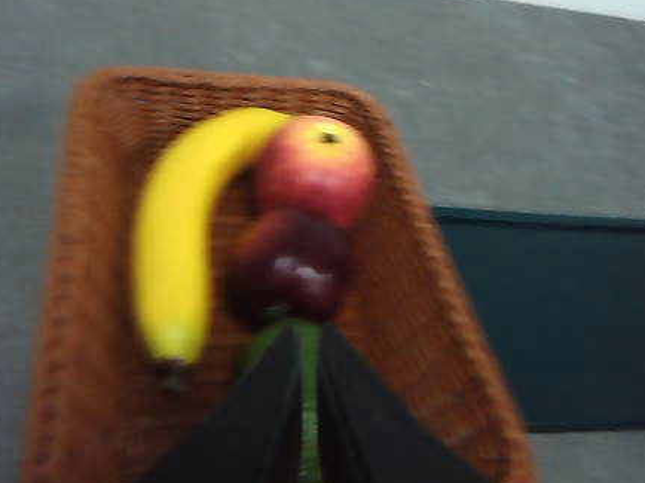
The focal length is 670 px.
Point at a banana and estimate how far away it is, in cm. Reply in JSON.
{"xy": [211, 152], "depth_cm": 38.7}
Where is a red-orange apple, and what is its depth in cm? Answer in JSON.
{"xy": [317, 167], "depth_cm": 36.9}
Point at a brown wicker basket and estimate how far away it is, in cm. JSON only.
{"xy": [101, 421], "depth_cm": 28.6}
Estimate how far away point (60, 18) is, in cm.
55.4
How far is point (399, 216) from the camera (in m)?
0.383
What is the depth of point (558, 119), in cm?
61.5
